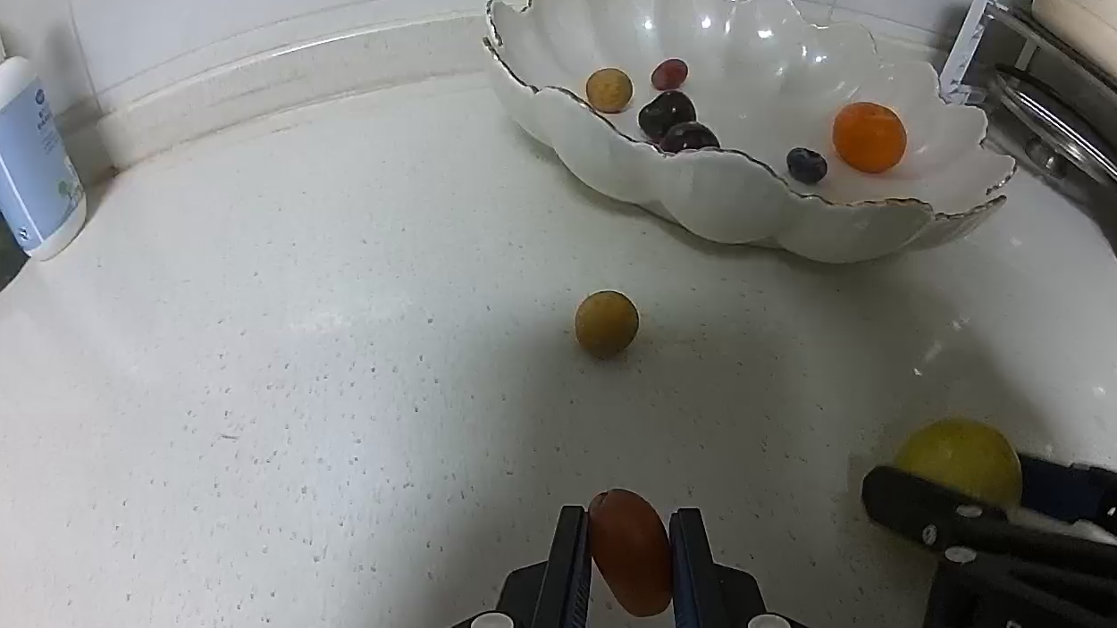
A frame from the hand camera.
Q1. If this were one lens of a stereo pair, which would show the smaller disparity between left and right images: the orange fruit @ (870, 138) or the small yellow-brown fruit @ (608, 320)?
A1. The orange fruit

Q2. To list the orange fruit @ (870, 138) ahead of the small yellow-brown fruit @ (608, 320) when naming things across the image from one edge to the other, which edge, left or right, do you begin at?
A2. Right

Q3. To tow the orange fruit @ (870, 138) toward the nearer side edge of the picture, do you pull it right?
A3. Yes

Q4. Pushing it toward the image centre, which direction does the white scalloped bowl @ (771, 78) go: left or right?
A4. Left

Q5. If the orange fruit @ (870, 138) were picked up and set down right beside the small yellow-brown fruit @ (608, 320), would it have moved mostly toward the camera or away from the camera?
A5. Toward the camera

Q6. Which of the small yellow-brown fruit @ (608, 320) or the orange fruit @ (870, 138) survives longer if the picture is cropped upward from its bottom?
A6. The orange fruit

